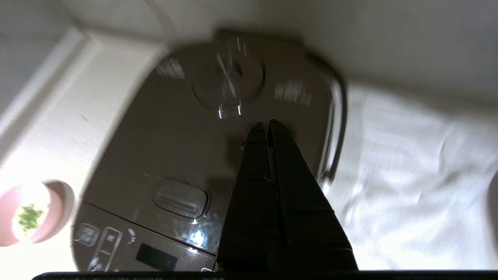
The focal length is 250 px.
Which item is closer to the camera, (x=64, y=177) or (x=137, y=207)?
(x=137, y=207)

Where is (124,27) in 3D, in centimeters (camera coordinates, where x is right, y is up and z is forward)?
(-29.1, 26.8, 59.1)

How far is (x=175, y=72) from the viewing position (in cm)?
30.7

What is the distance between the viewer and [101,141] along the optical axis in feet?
1.765

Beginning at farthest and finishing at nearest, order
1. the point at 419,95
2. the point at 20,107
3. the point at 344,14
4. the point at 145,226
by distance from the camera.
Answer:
the point at 20,107
the point at 419,95
the point at 344,14
the point at 145,226

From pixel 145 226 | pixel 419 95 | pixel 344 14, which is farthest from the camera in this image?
pixel 419 95

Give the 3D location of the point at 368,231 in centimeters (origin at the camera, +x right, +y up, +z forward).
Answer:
(18.6, -14.0, 38.2)

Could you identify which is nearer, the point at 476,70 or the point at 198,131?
the point at 198,131

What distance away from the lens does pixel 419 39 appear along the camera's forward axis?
362 millimetres

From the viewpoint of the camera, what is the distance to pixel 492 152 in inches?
15.75

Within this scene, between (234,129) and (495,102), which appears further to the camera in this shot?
(495,102)

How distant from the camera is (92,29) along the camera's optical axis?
64.1cm

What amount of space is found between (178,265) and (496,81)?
51.2 centimetres

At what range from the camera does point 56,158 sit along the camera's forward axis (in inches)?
21.11

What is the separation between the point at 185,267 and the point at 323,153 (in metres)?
0.165

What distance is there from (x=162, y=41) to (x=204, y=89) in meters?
0.376

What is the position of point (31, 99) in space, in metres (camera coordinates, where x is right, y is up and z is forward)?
(-0.498, 0.096, 0.575)

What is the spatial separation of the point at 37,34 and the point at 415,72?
787 mm

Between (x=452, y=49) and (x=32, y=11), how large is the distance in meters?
0.808

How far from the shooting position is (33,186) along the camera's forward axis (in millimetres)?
474

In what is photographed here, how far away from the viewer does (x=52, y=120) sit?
0.582 m

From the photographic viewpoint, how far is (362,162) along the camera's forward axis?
0.419 m

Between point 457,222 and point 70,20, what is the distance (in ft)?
2.995
